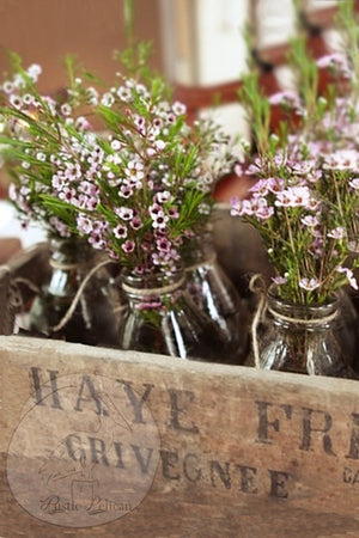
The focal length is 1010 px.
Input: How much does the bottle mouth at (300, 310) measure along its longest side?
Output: ~4.0 cm.
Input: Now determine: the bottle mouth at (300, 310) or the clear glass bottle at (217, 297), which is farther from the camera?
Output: The clear glass bottle.
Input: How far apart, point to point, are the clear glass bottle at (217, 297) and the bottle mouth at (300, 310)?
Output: ~13.4 cm.
